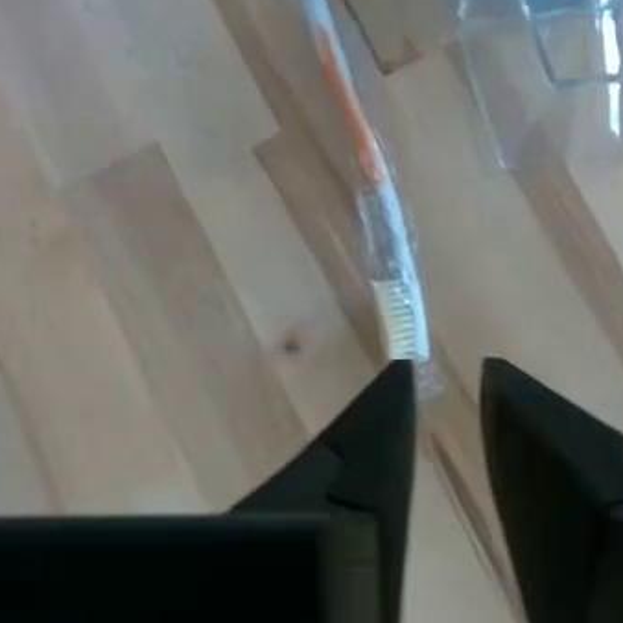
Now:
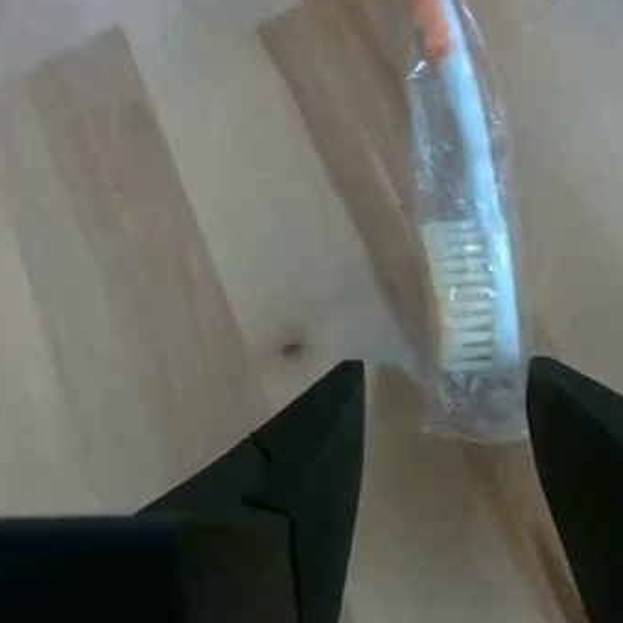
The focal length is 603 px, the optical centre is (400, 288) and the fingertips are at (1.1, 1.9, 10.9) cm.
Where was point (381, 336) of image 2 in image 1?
[344, 338]
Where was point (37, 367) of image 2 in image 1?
[128, 368]
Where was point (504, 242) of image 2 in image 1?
[413, 288]
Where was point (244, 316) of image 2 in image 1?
[260, 329]
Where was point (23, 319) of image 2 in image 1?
[113, 338]
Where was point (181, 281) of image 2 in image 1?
[217, 309]
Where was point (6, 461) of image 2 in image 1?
[116, 429]
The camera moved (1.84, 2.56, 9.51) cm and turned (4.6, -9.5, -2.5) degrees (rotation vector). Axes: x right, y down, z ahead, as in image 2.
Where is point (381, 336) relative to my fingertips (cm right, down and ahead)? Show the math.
Match in image 1: (344, 338)
Lens distortion: small
With the camera's turn undone = (344, 338) rotated by (-4.6, 9.5, 2.5) degrees = (441, 387)
Disparity in x = 441 - 381 = 60 px
Pixels from centre = 441 - 400 = 41 px
Depth = (focal length * move right - pixels from centre * move ahead) / disparity = (603 * 1.84 - 41 * 9.51) / 60 = (1109.52 - 389.91) / 60 = 719.61 / 60 = 12.0 cm
Right of the camera = (x - centre x) * depth / focal length = (381 - 400) * 12.0 / 603 = -0.4 cm
Down from the camera = (y - centre y) * depth / focal length = (336 - 288) * 12.0 / 603 = 1.0 cm
From the fingertips = (right, down, depth) - fingertips = (-0.4, 1.0, 12.0) - (1.1, 1.9, 10.9) = (-1.5, -0.9, 1.1) cm
Is that point where the fingertips would close? maybe
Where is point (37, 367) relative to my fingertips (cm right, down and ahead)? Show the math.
Match in image 1: (128, 368)
Lens distortion: small
With the camera's turn undone = (128, 368) rotated by (-4.6, 9.5, 2.5) degrees = (234, 402)
Disparity in x = 234 - 37 = 197 px
Pixels from centre = 234 - 400 = -166 px
Depth = (focal length * move right - pixels from centre * move ahead) / disparity = (603 * 1.84 - (-166) * 9.51) / 197 = (1109.52 - (-1578.66)) / 197 = 2688.18 / 197 = 13.6 cm
Right of the camera = (x - centre x) * depth / focal length = (37 - 400) * 13.6 / 603 = -8.2 cm
Down from the camera = (y - centre y) * depth / focal length = (367 - 288) * 13.6 / 603 = 1.8 cm
From the fingertips = (right, down, depth) - fingertips = (-8.2, 1.8, 13.6) - (1.1, 1.9, 10.9) = (-9.3, -0.1, 2.7) cm
Is that point where the fingertips would close? no
